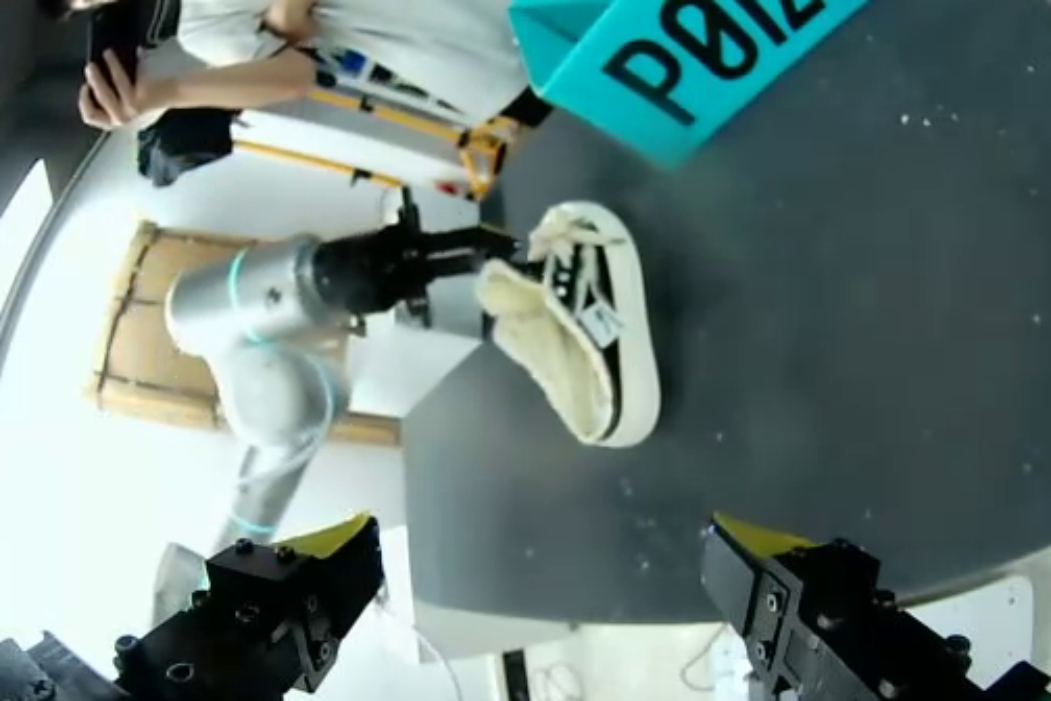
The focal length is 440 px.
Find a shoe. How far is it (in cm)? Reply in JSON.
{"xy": [570, 311], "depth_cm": 35.0}
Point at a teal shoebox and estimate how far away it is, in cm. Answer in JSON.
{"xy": [680, 11], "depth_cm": 23.2}
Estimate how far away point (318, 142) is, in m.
1.871
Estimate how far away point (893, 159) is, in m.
0.202
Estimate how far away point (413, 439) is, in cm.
86.0
